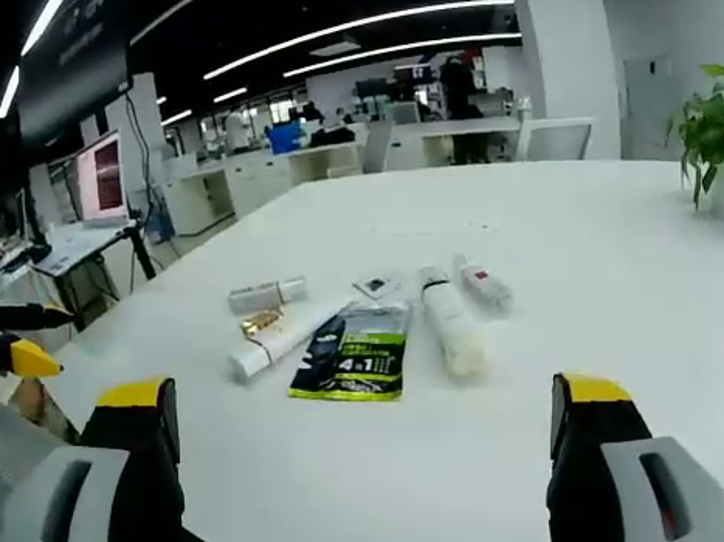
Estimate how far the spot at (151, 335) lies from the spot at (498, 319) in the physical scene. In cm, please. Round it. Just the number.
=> 52
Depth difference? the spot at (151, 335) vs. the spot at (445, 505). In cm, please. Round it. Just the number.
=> 27
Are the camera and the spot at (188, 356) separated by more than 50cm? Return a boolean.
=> False
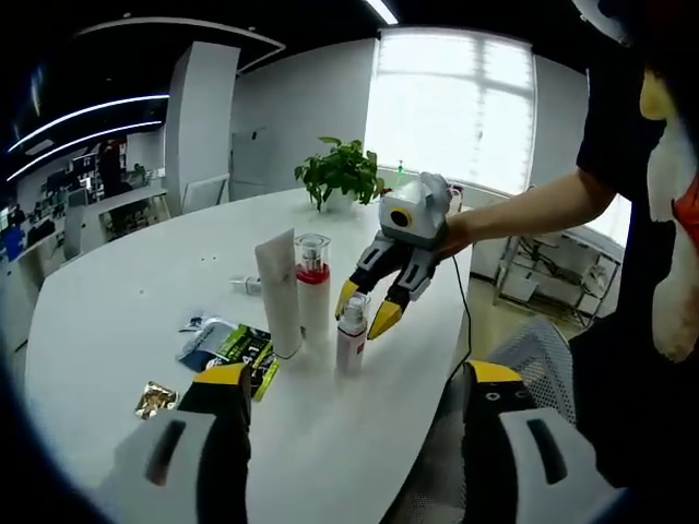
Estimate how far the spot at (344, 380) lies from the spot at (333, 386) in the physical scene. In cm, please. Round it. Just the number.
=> 2
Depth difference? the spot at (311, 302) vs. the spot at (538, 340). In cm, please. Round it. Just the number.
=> 11
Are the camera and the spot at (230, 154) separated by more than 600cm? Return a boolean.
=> False
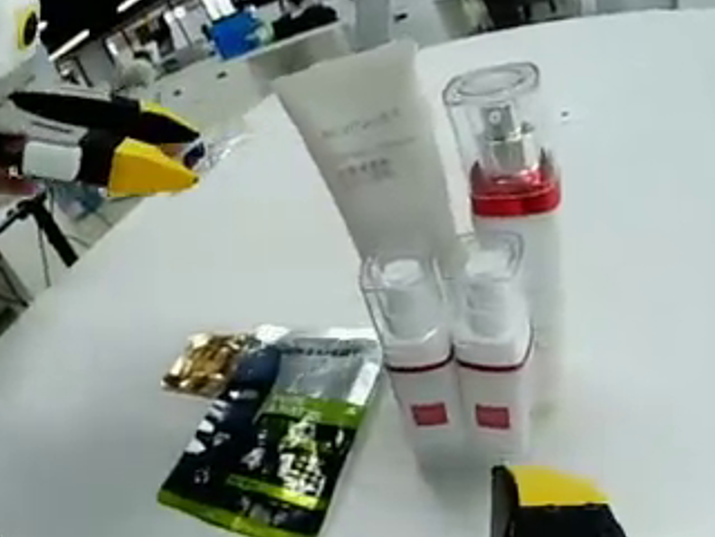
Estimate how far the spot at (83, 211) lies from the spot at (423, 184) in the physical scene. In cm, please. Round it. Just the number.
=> 423
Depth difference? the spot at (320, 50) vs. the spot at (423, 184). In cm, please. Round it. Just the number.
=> 231
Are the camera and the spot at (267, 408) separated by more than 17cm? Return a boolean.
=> True
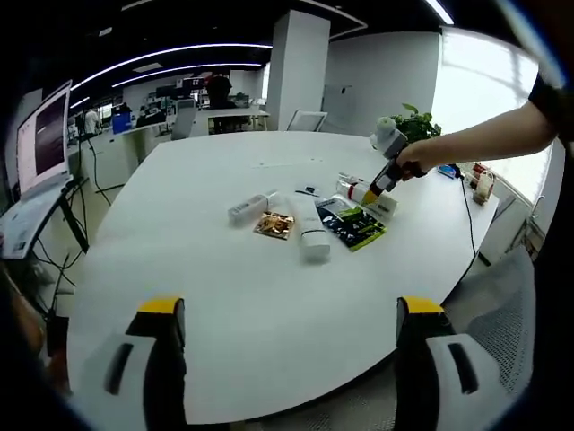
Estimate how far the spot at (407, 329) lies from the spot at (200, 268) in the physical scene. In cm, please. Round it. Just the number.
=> 27
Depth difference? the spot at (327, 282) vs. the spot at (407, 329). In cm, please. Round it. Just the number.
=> 19
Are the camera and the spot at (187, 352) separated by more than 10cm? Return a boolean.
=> True
